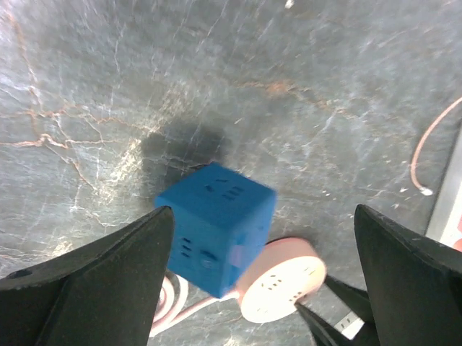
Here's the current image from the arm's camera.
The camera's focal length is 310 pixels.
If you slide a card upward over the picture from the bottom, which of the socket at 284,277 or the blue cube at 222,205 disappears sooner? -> the socket
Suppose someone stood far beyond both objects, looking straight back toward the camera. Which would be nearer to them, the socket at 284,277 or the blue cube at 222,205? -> the socket
